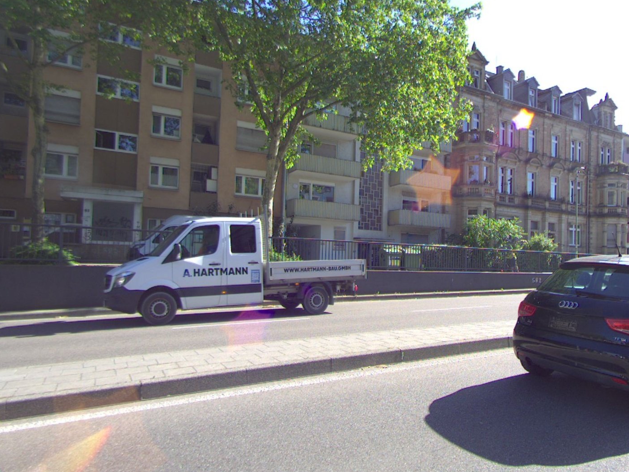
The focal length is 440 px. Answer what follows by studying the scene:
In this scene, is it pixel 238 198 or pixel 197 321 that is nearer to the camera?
pixel 197 321

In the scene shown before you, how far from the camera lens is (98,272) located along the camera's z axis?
1242 centimetres

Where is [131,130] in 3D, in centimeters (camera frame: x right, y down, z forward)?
(-987, -551, 2545)

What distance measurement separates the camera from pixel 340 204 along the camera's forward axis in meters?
28.9

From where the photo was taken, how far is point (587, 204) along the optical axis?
41953mm

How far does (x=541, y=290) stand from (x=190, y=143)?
25.2 meters

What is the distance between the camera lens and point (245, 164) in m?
27.8

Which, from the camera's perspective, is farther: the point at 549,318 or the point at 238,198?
the point at 238,198

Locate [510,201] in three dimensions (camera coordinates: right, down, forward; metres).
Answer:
(17.32, -2.89, 37.47)

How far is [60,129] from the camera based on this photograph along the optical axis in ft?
78.9

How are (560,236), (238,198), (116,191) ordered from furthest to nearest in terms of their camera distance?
(560,236) > (238,198) > (116,191)

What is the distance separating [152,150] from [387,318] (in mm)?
20278

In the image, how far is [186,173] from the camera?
2648 cm

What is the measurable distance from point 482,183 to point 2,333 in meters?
31.6

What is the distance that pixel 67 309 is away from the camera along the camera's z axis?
38.1ft

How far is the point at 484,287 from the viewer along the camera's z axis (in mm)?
17723

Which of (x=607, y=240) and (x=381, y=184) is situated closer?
(x=381, y=184)

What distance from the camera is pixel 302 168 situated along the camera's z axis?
28.0 metres

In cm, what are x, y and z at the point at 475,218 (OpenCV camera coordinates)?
(1155, -122, 3075)

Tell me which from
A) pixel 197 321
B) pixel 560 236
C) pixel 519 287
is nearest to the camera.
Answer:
pixel 519 287

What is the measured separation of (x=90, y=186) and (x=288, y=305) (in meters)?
14.8

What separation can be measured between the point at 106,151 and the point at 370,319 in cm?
2079

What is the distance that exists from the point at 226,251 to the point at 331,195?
66.2 ft
